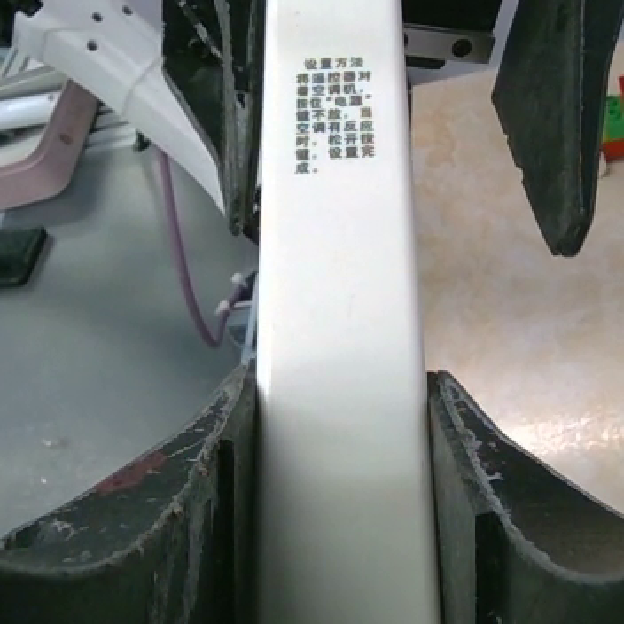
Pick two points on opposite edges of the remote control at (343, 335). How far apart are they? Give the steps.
Physical size ≈ 2.7 cm
Opposite edges: (257, 335), (419, 335)
Size in the image = 419 - 257 = 162 px
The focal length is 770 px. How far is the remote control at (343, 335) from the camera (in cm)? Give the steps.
Distance from the camera = focal length * physical size / size in the image = 770 * 2.7 / 162 = 12.8 cm
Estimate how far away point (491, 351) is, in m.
0.582
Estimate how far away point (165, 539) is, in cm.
7.2
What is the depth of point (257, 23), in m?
0.163
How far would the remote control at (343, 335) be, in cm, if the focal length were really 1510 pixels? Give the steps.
Distance from the camera = focal length * physical size / size in the image = 1510 * 2.7 / 162 = 25.2 cm
